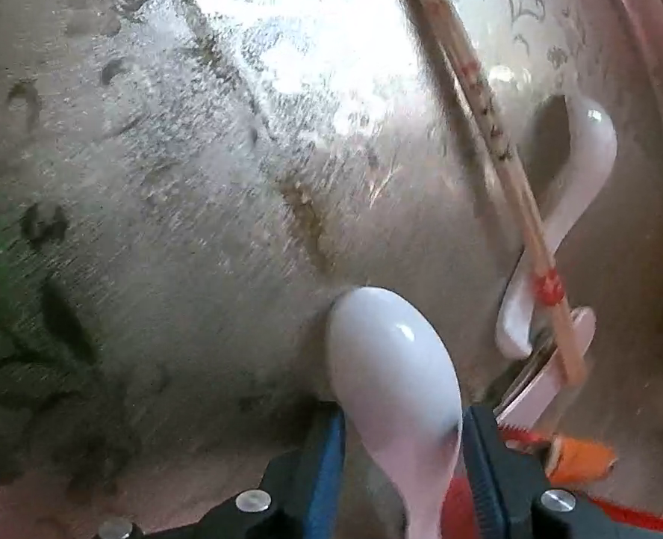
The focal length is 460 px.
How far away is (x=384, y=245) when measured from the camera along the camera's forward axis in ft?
0.406

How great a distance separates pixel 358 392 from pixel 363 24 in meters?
0.099

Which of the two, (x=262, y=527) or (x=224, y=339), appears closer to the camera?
(x=262, y=527)

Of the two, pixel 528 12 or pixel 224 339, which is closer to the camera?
pixel 224 339

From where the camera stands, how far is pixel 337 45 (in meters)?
0.112

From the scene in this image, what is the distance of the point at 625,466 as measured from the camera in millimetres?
272

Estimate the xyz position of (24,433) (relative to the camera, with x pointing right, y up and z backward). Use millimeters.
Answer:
(-62, -30, -71)

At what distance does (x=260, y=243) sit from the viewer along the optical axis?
10.3 cm

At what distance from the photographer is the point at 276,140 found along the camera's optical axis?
4.06 inches

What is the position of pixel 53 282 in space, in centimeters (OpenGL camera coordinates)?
(-5.4, -0.2, -7.6)

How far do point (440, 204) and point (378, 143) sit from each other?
29mm

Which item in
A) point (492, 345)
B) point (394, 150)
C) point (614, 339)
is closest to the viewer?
point (394, 150)

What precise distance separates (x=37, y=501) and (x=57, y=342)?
0.034 m

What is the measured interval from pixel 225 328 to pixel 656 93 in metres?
0.385

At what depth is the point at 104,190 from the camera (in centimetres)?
8.2

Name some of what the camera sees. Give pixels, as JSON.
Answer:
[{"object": "white spoon", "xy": [402, 383]}]

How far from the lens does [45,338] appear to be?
7.5 centimetres

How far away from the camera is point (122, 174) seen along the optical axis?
83 mm
